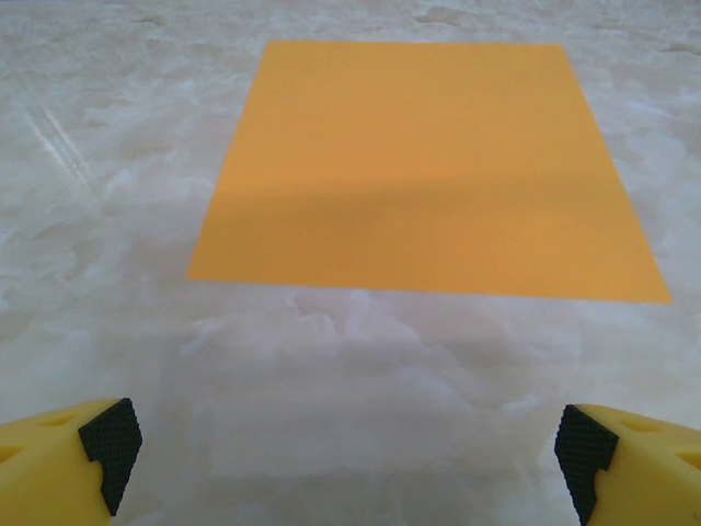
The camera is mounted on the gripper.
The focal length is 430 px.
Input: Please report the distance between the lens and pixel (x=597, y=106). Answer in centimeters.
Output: 24.3 cm
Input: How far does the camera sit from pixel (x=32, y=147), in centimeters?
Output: 23.8 cm
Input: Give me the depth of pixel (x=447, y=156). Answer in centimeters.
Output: 22.2 cm
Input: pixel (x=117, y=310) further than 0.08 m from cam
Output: Yes
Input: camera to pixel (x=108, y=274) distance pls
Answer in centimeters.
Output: 18.4 cm
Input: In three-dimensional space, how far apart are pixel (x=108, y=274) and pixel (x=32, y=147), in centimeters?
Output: 11.4 cm
